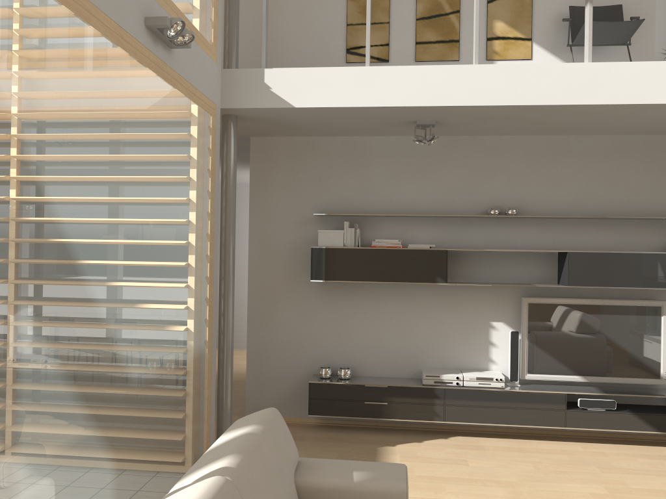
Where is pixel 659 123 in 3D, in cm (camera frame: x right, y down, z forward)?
(263, -102, 465)

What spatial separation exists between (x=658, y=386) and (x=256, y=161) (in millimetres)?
4164

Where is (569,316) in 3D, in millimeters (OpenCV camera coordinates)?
(2086, 588, 5089)

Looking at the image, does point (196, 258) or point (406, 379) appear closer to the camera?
point (196, 258)

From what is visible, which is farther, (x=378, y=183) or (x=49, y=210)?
(x=378, y=183)

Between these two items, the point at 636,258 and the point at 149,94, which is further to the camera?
the point at 636,258

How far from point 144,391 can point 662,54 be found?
20.1 ft

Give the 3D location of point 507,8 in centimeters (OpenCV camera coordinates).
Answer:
(159, -219, 524)

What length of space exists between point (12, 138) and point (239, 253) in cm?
739

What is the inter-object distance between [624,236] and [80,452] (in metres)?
4.63

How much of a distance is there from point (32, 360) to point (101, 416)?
633 mm

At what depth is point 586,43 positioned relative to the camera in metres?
4.19

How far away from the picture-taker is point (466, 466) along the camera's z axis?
4396mm

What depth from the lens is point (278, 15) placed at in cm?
548

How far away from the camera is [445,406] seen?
16.4ft

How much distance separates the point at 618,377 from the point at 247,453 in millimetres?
3996

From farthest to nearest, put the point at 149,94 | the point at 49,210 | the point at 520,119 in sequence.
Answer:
1. the point at 520,119
2. the point at 149,94
3. the point at 49,210

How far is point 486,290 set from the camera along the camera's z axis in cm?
525

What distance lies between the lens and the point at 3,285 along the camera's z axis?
78.9 inches

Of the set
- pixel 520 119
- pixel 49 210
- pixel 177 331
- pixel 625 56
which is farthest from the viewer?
pixel 625 56

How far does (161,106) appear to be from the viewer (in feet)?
10.9

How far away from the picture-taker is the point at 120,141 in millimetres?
2832

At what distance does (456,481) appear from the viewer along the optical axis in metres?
4.11
